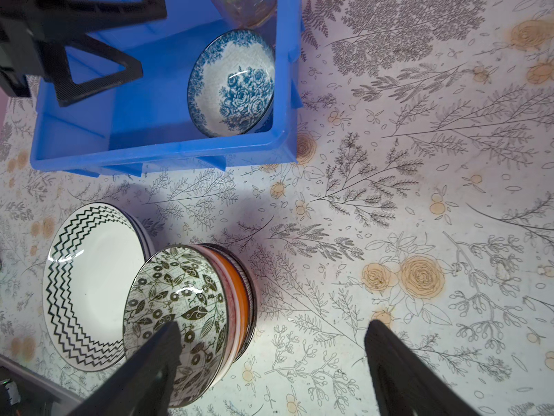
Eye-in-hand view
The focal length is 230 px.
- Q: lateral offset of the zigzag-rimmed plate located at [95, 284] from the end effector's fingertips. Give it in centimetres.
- 27.0cm left
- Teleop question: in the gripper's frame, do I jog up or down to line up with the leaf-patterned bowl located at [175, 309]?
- down
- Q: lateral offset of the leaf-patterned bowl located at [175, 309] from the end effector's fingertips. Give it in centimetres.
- 10.1cm left
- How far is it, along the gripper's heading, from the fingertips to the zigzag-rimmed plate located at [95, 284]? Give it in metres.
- 0.209m
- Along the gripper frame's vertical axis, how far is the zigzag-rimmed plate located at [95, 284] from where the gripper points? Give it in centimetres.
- 18.0cm down
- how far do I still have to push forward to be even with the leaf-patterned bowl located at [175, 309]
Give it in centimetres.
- 11.3cm
